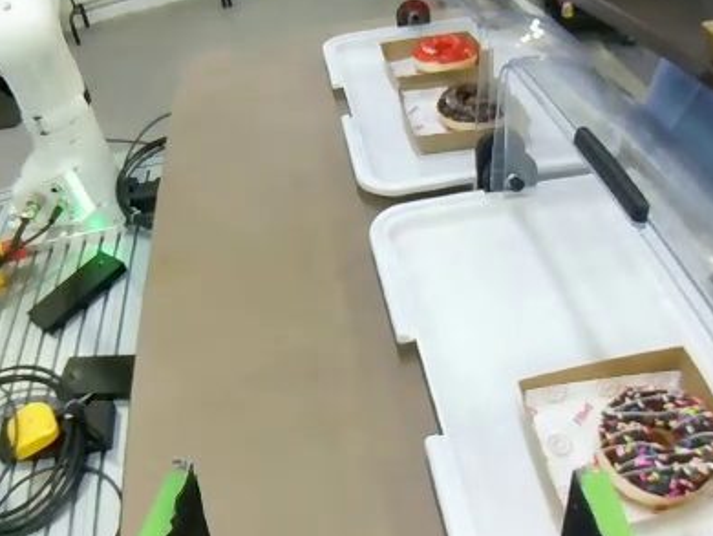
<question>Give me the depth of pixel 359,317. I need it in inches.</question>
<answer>23.6 inches</answer>
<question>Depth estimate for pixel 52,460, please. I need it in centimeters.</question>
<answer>67.6 centimeters</answer>
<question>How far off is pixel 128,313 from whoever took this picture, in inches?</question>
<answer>34.0 inches</answer>
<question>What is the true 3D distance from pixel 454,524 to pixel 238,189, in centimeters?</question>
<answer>49.6 centimeters</answer>
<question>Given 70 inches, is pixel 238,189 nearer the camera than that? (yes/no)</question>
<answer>yes</answer>
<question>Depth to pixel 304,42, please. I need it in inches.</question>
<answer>42.9 inches</answer>
